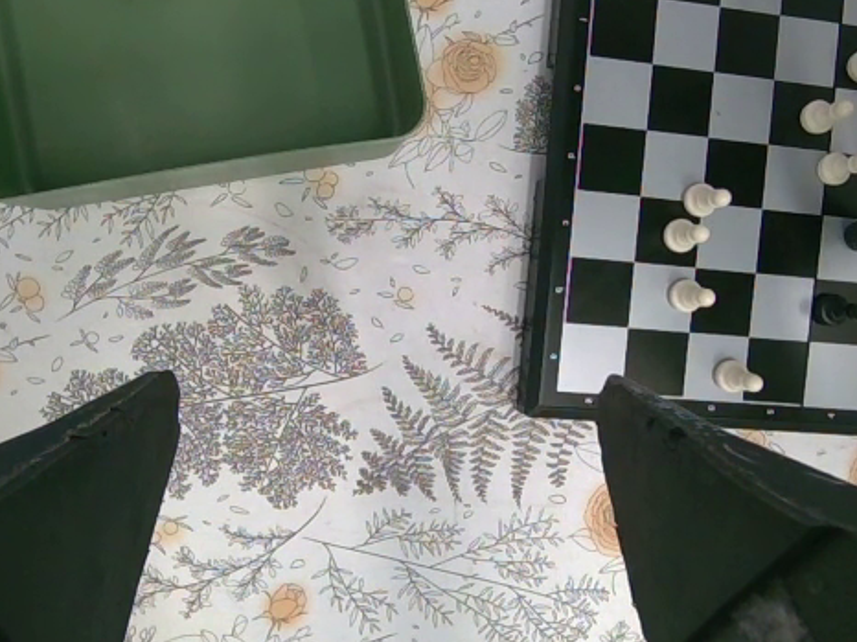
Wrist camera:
Dragging the black pawn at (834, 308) to the left in the image: toward the centre or away from the centre?
=> Toward the centre.
To centre the black pawn in a zoomed-in view, which direction should the image itself be dragged, left or right?
=> Left.
If this image were projected onto a see-through screen, is the green tray at (89, 94) on the right or left for viewers behind the screen?
=> Right.
Is the part of the chessboard at (690, 59) lost if only the left half of the frame is kept?
=> Yes.
